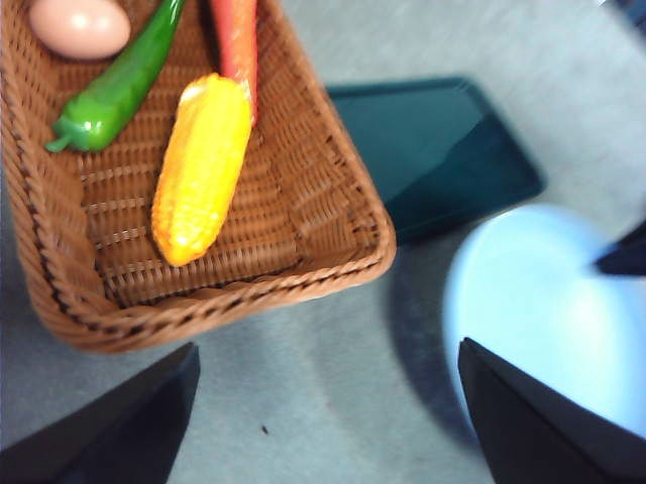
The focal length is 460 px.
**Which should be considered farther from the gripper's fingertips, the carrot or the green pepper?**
the carrot

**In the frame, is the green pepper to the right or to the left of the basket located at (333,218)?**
left

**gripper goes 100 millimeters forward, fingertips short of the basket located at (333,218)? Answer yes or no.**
yes

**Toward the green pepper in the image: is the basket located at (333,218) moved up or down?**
up

